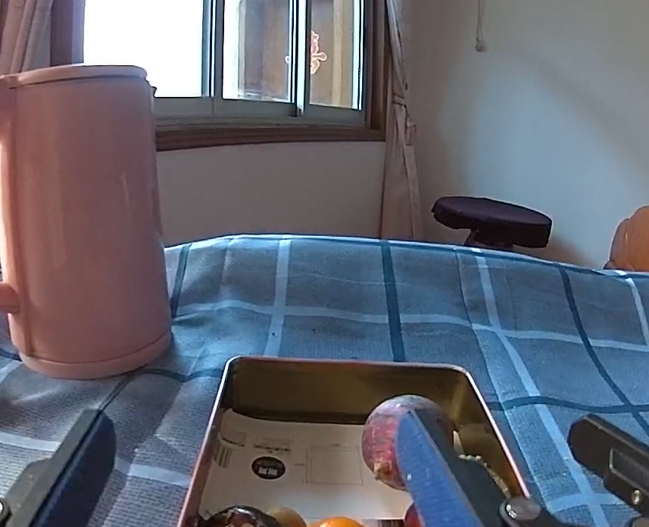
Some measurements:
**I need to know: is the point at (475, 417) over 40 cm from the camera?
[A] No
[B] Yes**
A

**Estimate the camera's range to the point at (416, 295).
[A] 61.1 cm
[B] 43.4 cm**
B

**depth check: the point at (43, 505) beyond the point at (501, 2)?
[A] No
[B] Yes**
A

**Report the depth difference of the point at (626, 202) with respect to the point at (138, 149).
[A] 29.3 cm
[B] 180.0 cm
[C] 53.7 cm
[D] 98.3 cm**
B

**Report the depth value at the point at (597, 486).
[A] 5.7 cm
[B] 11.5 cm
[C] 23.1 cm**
C

